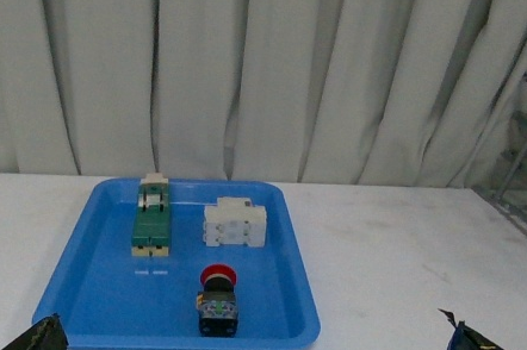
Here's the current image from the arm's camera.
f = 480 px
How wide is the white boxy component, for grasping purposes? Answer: Roughly 8cm
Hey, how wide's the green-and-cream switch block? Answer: Roughly 4cm
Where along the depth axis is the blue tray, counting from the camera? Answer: Roughly 50cm
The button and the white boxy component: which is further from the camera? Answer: The white boxy component
